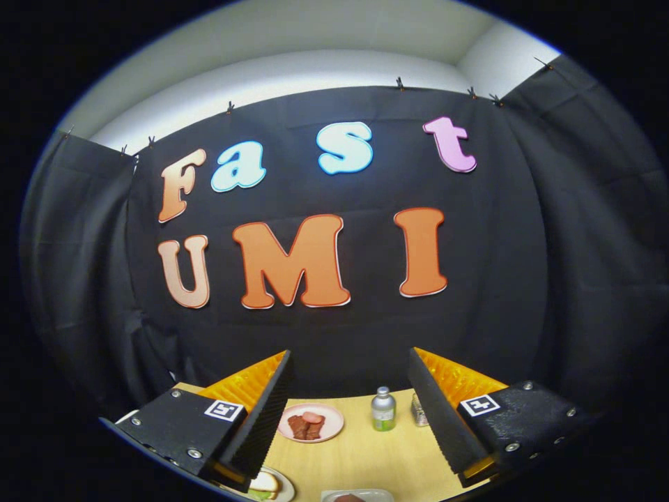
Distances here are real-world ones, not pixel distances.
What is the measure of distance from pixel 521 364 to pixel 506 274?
18.09 inches

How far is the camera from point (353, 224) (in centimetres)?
68.2

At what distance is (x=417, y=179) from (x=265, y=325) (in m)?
0.75

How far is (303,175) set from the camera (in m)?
0.73

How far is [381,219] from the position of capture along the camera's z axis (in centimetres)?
67.5

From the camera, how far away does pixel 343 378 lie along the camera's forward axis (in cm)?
65.7

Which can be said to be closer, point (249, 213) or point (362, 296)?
point (362, 296)

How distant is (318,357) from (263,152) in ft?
2.85

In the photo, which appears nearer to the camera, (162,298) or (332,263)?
(332,263)

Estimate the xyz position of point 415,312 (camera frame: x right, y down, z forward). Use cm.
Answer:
(24.6, 21.3, 64.4)

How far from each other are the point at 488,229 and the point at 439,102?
679 millimetres

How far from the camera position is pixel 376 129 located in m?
0.72

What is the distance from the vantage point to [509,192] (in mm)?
626

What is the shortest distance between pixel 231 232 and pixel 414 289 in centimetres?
64.2

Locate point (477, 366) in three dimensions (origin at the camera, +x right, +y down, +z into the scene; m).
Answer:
(0.500, 0.467, 0.594)

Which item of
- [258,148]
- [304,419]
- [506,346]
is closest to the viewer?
[304,419]

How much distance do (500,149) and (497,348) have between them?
883mm

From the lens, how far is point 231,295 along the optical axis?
0.73 meters

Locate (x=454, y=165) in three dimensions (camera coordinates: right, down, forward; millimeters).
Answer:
(410, -349, 670)

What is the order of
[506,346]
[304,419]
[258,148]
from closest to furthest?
[304,419] < [506,346] < [258,148]

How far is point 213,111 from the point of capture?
0.94 metres

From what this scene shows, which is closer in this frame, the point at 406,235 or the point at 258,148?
the point at 406,235

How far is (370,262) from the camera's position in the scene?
2.198ft
